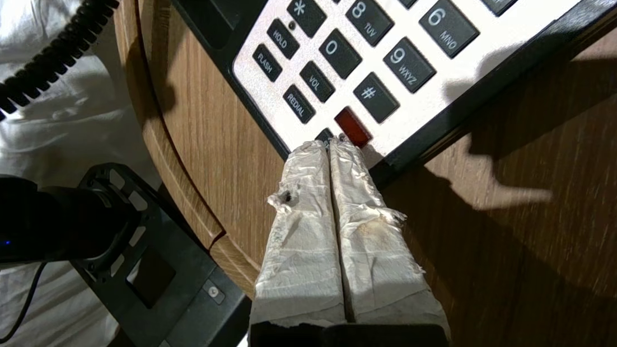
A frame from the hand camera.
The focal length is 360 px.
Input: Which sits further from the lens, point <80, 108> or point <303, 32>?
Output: point <80, 108>
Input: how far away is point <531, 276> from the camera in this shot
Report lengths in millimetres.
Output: 145 mm
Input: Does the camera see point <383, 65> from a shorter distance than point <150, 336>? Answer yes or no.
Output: yes
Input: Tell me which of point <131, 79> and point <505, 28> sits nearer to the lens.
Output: point <505, 28>
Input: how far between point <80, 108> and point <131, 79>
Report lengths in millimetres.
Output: 227 mm
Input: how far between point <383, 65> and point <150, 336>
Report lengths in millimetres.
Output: 403 mm
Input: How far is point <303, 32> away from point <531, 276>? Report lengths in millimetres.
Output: 132 mm
